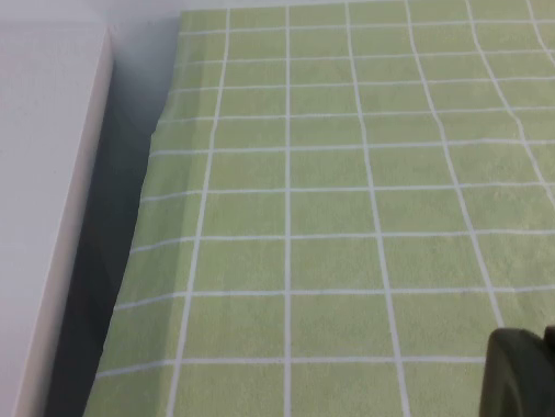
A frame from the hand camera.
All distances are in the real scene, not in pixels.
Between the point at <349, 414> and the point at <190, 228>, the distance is 14.2 cm.
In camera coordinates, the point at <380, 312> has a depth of 31.1 cm.
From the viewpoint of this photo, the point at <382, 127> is 42.8 cm away.
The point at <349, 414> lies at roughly 27.1 cm from the camera.
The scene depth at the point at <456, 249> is 33.8 cm.
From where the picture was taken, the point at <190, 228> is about 36.6 cm away.
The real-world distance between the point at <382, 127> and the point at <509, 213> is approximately 10.6 cm.
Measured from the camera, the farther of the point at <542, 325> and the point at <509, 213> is the point at <509, 213>.
